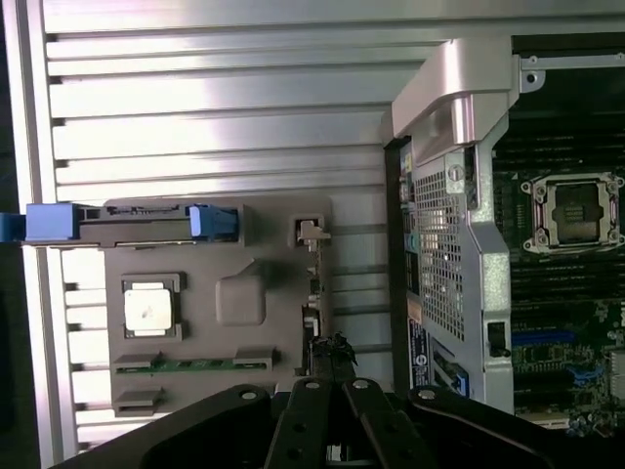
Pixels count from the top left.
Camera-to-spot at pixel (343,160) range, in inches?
The spot at pixel (343,160) appears at a camera distance of 14.8in.
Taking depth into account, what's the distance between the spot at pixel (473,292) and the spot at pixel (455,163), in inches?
The segment joining the spot at pixel (473,292) and the spot at pixel (455,163) has a length of 3.0in.
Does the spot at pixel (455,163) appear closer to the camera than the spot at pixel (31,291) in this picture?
yes
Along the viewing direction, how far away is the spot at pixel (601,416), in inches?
From the viewpoint of this photo, the spot at pixel (601,416) is 14.7in away.
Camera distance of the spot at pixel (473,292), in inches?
From the viewpoint of this photo, the spot at pixel (473,292) is 8.8in away.
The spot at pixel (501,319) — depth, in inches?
The camera's distance to the spot at pixel (501,319) comes out to 8.4in.
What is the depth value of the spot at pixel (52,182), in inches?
In camera coordinates, the spot at pixel (52,182) has a depth of 14.5in.
